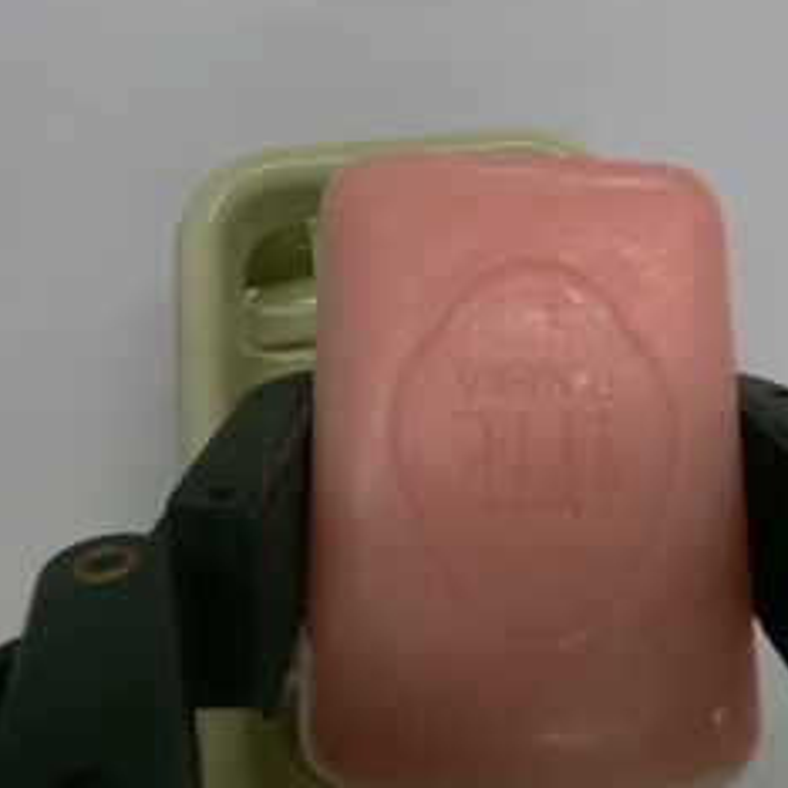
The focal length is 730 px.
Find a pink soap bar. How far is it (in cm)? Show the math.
Location: (530, 658)
Endpoints: (314, 469), (739, 469)
Size in pixels = 739 − 314 = 425 px
Real size ≈ 4.9 cm
Depth = focal length × real size / size in pixels = 730 × 4.9 / 425 = 8.4 cm
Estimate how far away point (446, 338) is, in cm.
8.2
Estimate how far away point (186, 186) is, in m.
0.172
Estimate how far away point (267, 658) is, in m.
0.073
